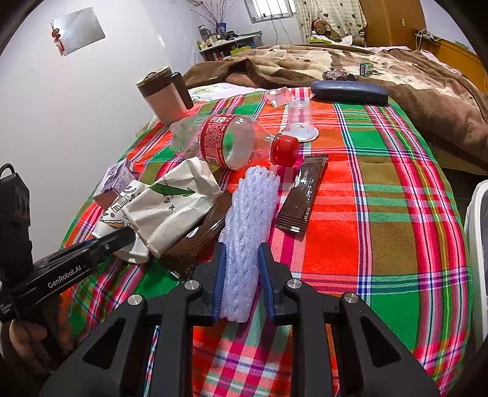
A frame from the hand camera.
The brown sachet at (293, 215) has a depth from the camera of 14.2 centimeters.
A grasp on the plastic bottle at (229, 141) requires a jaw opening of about 5.5 centimeters.
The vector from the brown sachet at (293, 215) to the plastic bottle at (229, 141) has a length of 9.0 centimeters.
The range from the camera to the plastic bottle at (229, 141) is 17.1 centimeters.
